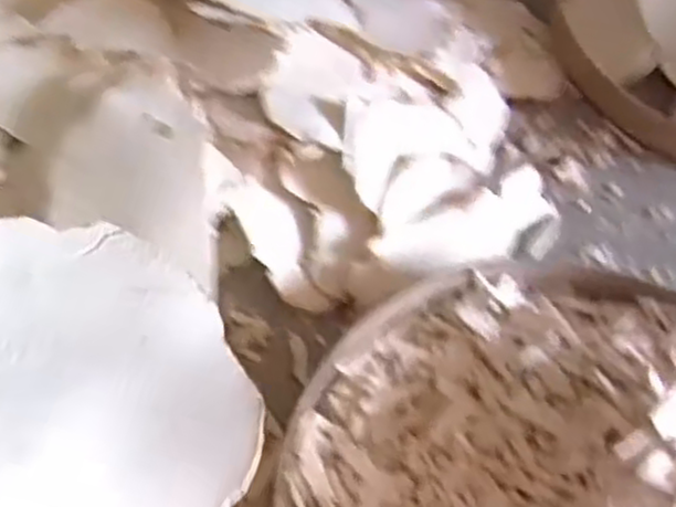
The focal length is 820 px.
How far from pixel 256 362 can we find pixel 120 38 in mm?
229

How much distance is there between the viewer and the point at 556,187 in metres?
0.566

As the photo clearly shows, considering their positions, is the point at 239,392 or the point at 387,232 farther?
the point at 387,232

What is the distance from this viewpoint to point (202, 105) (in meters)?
0.513

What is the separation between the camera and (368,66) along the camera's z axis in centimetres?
56.4

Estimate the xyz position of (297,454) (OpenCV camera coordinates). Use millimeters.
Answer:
(-21, 107, 429)

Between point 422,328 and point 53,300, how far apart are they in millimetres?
217

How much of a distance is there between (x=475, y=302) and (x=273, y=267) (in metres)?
0.122

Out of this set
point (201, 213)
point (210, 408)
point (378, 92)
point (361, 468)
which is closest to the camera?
point (210, 408)

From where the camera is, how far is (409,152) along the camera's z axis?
52.9cm

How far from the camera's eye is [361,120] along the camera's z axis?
1.680 feet

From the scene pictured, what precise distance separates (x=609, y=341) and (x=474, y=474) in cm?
11.4

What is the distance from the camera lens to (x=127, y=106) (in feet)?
1.681

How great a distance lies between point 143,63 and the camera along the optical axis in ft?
1.743

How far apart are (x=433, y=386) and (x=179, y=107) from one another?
22.6cm

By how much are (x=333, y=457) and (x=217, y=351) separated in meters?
0.126

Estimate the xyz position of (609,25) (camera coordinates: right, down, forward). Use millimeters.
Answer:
(197, -163, 608)

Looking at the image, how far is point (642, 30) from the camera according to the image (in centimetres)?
59.9

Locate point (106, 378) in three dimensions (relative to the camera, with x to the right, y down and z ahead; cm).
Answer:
(-9.2, 5.0, 32.7)

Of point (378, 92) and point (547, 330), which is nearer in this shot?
point (547, 330)

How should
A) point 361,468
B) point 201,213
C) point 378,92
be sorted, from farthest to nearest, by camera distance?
point 378,92 → point 201,213 → point 361,468

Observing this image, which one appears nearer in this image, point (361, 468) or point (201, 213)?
point (361, 468)

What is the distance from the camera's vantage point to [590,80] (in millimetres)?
604
